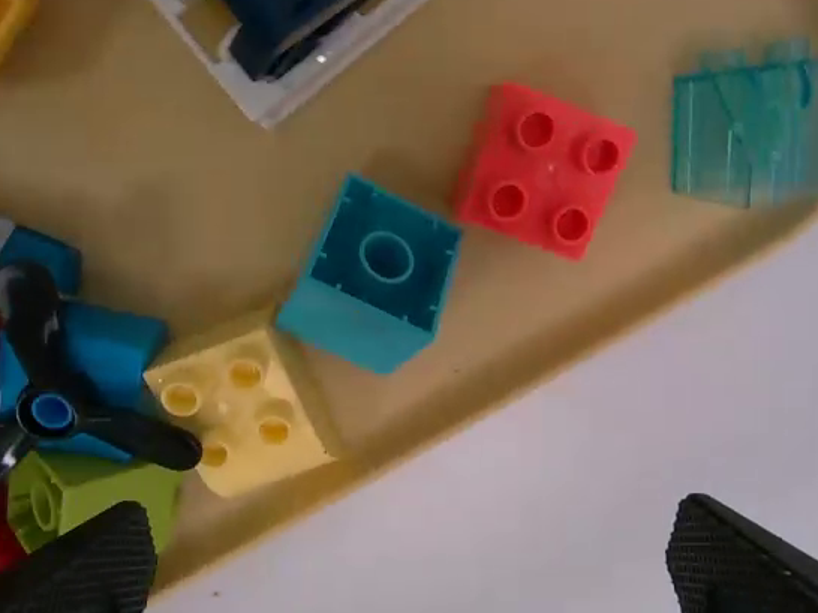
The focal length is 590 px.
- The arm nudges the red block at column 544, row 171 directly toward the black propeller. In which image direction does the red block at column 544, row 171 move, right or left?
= left
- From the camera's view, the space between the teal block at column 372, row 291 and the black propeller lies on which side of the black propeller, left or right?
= right
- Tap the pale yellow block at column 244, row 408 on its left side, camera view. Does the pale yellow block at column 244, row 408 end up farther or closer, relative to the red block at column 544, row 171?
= closer
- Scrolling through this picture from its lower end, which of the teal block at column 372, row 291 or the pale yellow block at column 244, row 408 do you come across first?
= the pale yellow block
